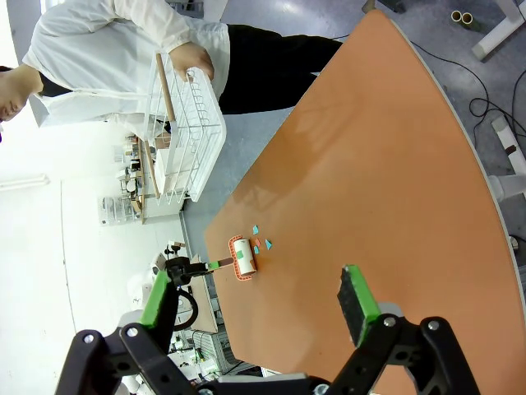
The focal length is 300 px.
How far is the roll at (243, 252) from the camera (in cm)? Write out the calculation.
True span ≈ 10.6 cm
Opposite edges: (240, 239), (248, 274)
Apparent span = sqrt((248 - 240)^2 + (274 - 239)^2) = 36 px
Distance = focal length * true span / apparent span = 300 * 10.6 / 36 = 88.3 cm
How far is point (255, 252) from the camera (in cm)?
89.0
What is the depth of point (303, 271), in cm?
65.3
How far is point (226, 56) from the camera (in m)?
0.754
